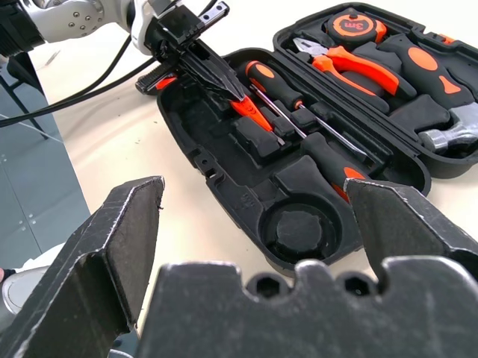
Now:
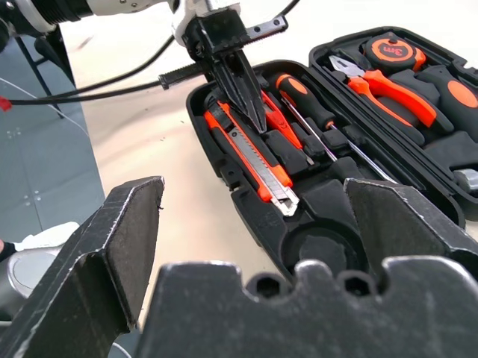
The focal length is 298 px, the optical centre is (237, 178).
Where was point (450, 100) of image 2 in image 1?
[412, 66]
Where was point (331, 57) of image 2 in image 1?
[295, 40]
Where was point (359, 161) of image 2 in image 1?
[328, 135]
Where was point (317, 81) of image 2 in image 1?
[283, 64]
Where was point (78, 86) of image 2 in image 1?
[51, 100]
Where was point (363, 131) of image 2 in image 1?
[330, 106]
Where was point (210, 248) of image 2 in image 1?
[193, 238]
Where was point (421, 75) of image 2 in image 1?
[383, 46]
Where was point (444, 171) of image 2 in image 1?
[409, 135]
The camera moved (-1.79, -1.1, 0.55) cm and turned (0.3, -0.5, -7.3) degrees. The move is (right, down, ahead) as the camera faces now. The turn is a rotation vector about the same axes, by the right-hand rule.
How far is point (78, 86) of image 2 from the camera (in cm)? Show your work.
In image 1: (51, 100)
Lens distortion: small
Corrected for the turn = (51, 100) rotated by (-0.3, 0.5, 7.3) degrees = (66, 79)
Shift in x = 66 − 78 = -12 px
Pixels from centre = 66 − 237 = -171 px
Depth = (focal length × move right − pixels from centre × move ahead) ÷ shift = (298 × (-1.79) − (-171) × 0.55) ÷ (-12) = (-533.42 − (-94.05)) ÷ (-12) = -439.37 ÷ (-12) = 36.6 cm
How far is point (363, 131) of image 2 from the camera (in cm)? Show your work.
In image 1: (330, 106)
Lens distortion: small
Corrected for the turn = (330, 106) rotated by (-0.3, 0.5, 7.3) degrees = (341, 120)
Shift in x = 341 − 363 = -22 px
Pixels from centre = 341 − 237 = 104 px
Depth = (focal length × move right − pixels from centre × move ahead) ÷ shift = (298 × (-1.79) − 104 × 0.55) ÷ (-22) = (-533.42 − 57.2) ÷ (-22) = -590.62 ÷ (-22) = 26.8 cm
